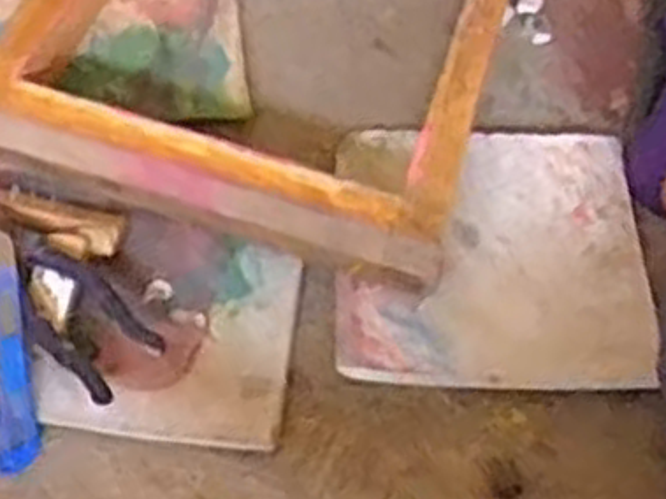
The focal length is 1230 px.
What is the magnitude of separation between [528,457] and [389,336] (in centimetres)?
12.2

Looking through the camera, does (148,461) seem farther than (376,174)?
No

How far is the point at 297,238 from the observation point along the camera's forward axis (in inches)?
33.90

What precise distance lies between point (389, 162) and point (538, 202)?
0.389ft

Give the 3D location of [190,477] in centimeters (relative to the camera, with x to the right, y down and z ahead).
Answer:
(-9.2, 14.6, 79.6)

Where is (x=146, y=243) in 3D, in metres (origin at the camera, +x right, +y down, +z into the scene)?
(-0.138, -0.005, 0.905)

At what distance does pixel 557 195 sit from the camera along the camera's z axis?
0.95 m

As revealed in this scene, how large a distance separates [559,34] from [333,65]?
209 millimetres

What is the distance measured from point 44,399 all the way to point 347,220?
0.766ft

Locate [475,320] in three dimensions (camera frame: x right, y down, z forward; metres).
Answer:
(0.100, 0.050, 0.887)

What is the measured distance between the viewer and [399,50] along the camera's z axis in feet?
3.44

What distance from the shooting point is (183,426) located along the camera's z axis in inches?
32.03

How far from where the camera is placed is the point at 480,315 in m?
0.89

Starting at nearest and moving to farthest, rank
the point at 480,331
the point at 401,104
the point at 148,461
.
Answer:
the point at 148,461, the point at 480,331, the point at 401,104

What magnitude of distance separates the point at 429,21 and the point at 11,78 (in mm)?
391

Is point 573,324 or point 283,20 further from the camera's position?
point 283,20

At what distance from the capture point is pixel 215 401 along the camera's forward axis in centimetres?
82.5

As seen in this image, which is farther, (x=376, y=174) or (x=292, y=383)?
(x=376, y=174)

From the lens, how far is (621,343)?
34.67 inches

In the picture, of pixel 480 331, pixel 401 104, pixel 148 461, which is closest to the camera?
pixel 148 461

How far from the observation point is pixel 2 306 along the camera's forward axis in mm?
805

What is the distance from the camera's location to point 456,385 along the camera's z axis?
0.86 meters

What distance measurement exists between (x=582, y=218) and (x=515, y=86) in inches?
6.19
